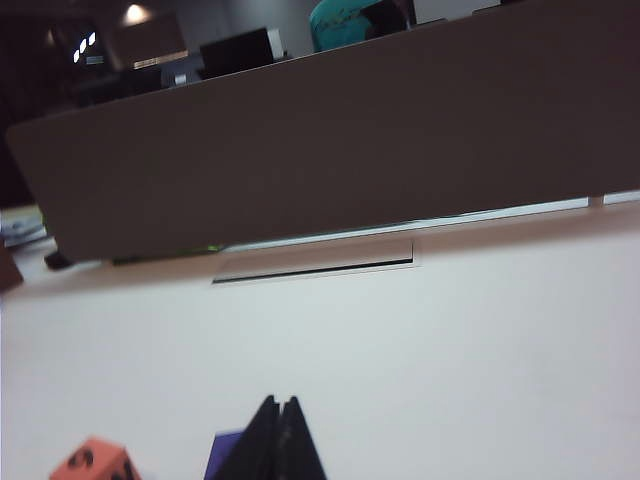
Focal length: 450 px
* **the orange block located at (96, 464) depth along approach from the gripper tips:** 180 mm
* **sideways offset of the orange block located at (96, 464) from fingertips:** left 204 mm
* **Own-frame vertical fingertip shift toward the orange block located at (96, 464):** down
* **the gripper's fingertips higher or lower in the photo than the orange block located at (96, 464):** higher
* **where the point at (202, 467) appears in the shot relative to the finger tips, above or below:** below
